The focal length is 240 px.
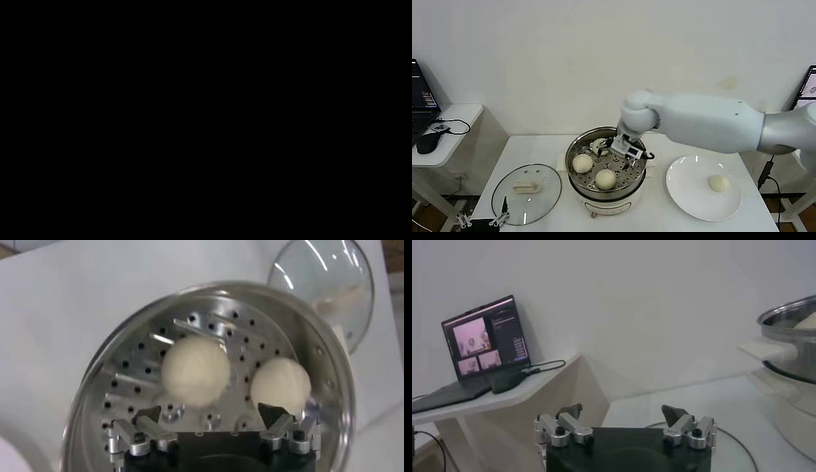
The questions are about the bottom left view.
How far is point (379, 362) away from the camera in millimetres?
585

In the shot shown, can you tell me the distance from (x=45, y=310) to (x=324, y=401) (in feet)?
1.325

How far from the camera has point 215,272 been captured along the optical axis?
432 mm

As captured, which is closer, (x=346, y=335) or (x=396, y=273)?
(x=346, y=335)

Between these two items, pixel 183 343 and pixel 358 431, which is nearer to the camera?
pixel 183 343

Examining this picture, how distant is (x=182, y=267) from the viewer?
41.1 cm

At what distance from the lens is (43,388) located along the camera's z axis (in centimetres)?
35.9

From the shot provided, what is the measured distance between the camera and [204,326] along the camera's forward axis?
0.280 meters

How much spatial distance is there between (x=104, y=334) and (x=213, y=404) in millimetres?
209

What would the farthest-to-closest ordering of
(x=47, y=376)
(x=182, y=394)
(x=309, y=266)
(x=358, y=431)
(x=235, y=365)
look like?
(x=358, y=431) → (x=309, y=266) → (x=47, y=376) → (x=235, y=365) → (x=182, y=394)

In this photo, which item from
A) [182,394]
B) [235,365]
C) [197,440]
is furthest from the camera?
[235,365]

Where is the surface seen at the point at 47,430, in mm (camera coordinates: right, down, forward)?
(-238, 115, 368)

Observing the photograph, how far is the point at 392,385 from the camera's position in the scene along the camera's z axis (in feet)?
2.005

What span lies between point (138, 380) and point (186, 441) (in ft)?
0.394

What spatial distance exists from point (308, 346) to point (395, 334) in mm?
456

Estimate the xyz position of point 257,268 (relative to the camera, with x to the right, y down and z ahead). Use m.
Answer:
(0.106, -0.167, 0.458)

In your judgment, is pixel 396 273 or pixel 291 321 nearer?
pixel 291 321

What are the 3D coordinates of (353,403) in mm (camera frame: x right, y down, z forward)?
(170, 53, 271)

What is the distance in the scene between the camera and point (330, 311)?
0.485 metres

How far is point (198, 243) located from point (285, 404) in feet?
0.994

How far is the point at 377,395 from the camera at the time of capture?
1.966 feet

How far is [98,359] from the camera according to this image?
0.183 meters

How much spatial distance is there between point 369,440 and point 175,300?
61.6 cm
